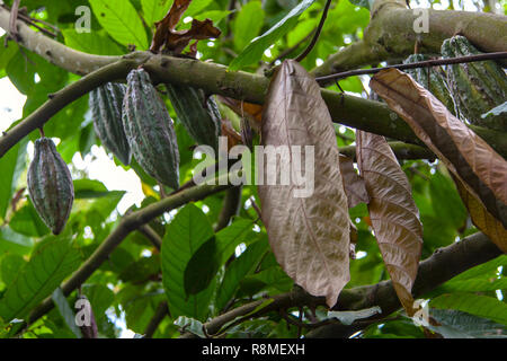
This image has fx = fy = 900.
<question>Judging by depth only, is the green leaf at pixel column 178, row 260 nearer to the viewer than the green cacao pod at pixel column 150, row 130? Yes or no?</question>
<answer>no</answer>
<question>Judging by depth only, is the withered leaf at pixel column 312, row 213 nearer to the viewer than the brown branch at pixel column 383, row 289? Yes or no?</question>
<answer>yes</answer>
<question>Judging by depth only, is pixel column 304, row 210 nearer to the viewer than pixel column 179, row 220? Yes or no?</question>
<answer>yes</answer>
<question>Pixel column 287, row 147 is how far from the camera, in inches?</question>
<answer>approximately 39.0 inches</answer>
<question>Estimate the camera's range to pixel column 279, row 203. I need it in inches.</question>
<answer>approximately 38.3 inches</answer>
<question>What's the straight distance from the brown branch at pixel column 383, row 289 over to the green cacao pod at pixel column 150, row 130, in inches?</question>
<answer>approximately 17.3 inches</answer>
